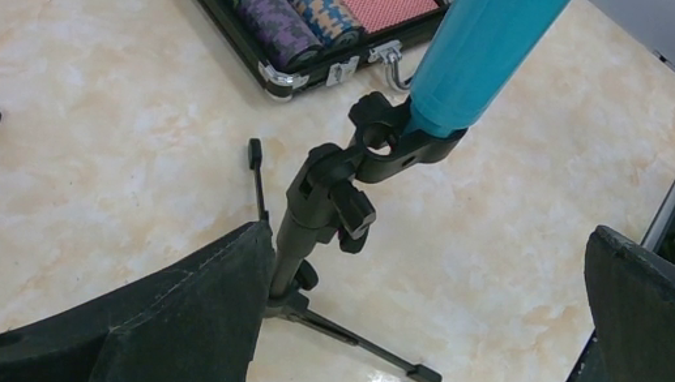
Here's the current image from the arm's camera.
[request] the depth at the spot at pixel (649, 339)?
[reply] roughly 9.7 centimeters
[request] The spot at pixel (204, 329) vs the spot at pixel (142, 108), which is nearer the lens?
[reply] the spot at pixel (204, 329)
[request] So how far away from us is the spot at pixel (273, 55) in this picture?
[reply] roughly 43.5 centimeters
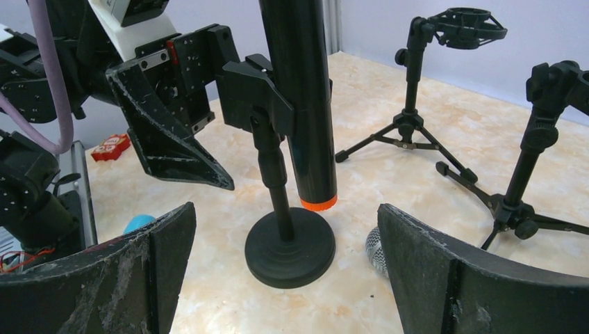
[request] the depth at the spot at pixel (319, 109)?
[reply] roughly 20.3 centimeters
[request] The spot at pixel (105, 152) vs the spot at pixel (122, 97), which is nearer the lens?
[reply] the spot at pixel (122, 97)
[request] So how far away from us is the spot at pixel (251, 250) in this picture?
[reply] roughly 35.8 centimeters
